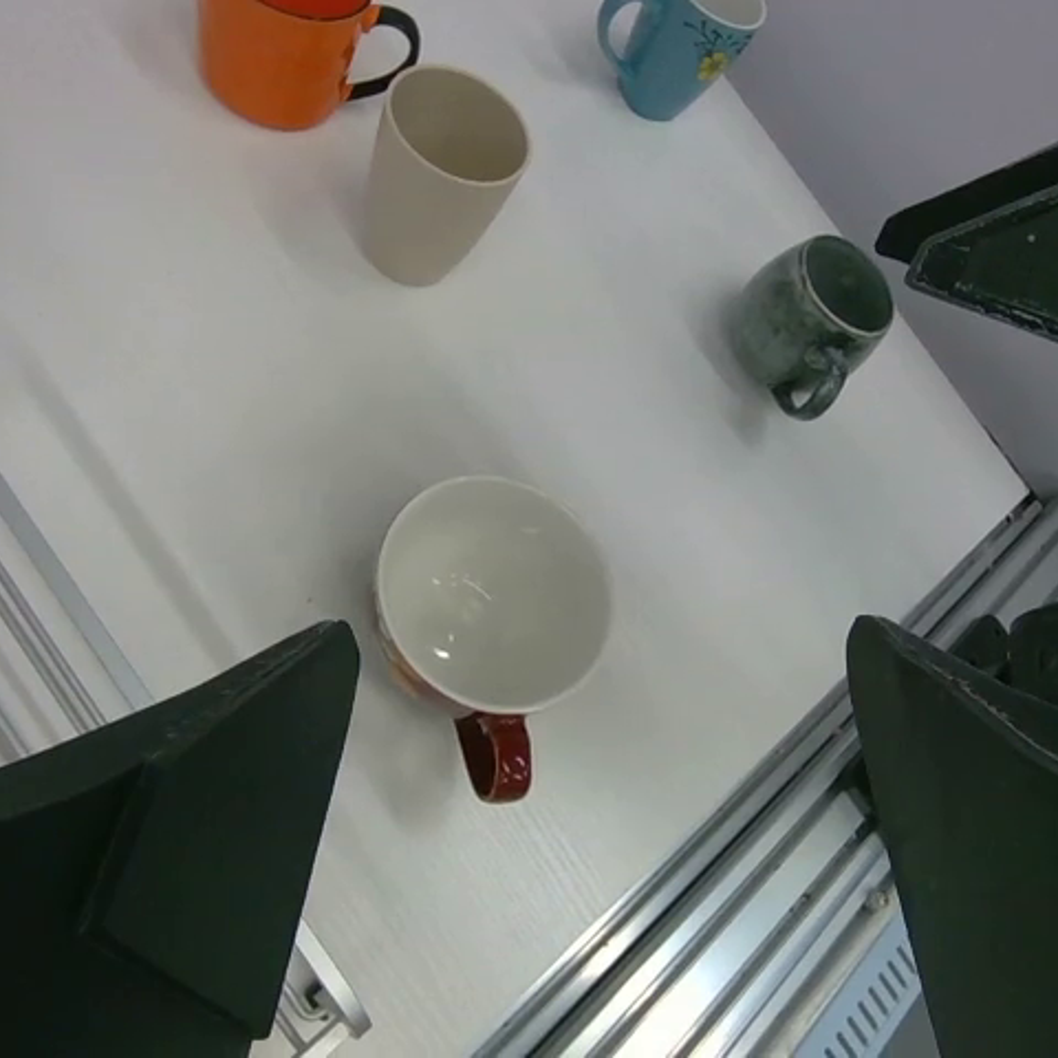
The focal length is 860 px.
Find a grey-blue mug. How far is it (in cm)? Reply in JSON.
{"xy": [814, 309], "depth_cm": 54.8}
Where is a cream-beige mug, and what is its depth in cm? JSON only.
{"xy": [452, 142], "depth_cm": 48.6}
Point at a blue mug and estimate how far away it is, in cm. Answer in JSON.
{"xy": [686, 42], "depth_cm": 60.3}
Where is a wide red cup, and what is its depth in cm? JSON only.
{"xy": [490, 574], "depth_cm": 44.7}
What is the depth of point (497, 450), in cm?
50.2
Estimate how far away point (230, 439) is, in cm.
43.5
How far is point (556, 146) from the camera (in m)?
0.618
